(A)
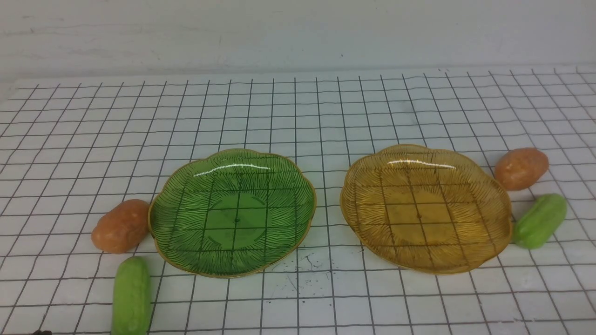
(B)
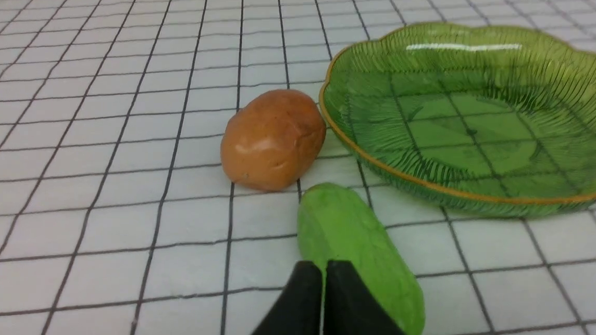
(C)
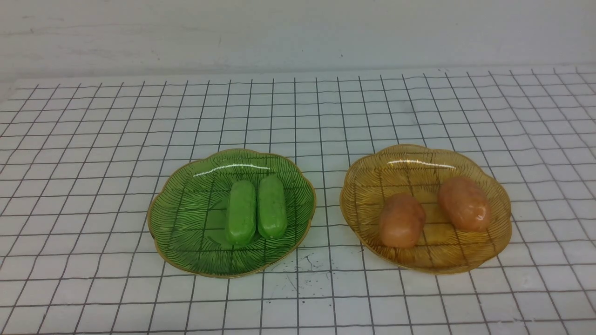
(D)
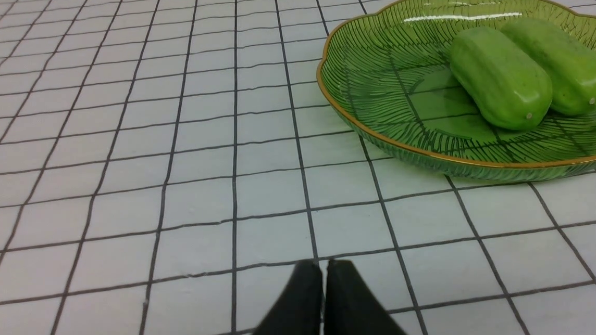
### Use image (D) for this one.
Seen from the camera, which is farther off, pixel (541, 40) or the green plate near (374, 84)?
It would be the green plate near (374, 84).

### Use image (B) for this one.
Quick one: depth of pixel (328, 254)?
23.8cm, roughly.

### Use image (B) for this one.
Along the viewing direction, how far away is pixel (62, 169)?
Around 36.8cm.

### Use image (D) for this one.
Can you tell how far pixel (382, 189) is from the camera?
Close to 31.0cm.

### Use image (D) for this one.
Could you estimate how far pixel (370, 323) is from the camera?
About 8.3cm.

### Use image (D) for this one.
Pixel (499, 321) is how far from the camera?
I'd say 23.3cm.

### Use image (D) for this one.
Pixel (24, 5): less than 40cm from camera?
no

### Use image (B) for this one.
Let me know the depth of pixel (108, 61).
Its depth is about 51.0cm.

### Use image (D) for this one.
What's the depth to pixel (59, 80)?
Roughly 46.2cm from the viewpoint.

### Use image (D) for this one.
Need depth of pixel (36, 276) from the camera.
Estimated at 28.3cm.

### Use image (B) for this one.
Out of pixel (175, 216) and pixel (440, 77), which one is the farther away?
pixel (440, 77)

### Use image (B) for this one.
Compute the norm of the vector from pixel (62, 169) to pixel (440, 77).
My estimate is 33.2cm.

